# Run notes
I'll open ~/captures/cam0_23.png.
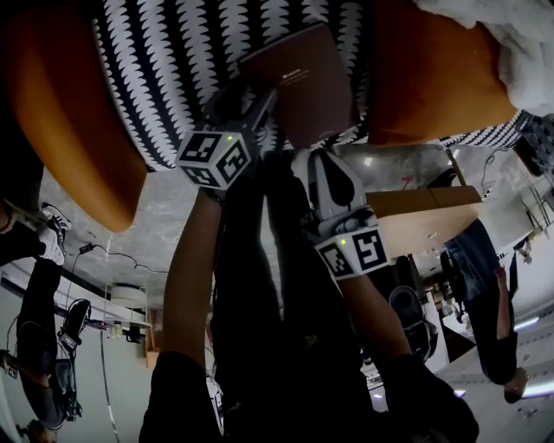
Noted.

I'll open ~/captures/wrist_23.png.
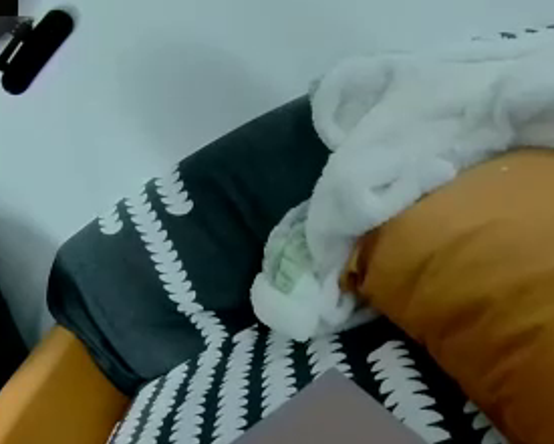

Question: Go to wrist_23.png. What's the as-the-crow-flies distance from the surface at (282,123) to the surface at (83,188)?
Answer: 365 millimeters

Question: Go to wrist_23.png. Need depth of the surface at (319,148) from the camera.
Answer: 455 millimeters

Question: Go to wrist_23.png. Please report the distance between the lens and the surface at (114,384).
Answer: 448 millimeters

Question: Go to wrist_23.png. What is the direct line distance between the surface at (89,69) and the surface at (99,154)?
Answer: 146 millimeters

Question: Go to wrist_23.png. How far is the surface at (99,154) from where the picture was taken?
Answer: 504 millimeters

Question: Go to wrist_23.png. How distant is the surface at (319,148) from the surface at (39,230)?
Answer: 541 millimeters

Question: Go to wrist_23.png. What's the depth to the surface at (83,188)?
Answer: 514 millimeters

